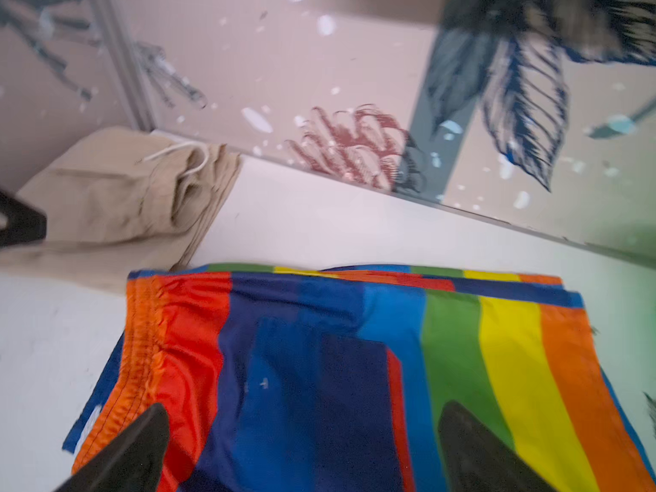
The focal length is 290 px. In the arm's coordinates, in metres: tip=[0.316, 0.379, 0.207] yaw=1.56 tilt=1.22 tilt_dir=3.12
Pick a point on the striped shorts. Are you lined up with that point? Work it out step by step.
Striped shorts: at (341, 354)
Spot straight below the gripper: (294, 483)
Gap right in the image ≈ 0.044 m
Gap up in the image ≈ 0.095 m
Image right, in the arm's axes = (cos(yaw), sin(yaw)) = (cos(1.56), sin(1.56)) = (0.011, 1.000)
Image up, in the arm's axes = (-sin(yaw), cos(yaw)) = (-1.000, 0.011)
Move = gap right * image right + gap up * image up = 0.044 * (0.011, 1.000) + 0.095 * (-1.000, 0.011) = (-0.095, 0.045) m
Goal = tip + move = (0.316, 0.379) + (-0.095, 0.045) = (0.221, 0.424) m
Distance to move = sqrt((-0.095)^2 + 0.045^2) = 0.105 m
Lined up (within 0.02 m)? 0.105 >= 0.02, so no
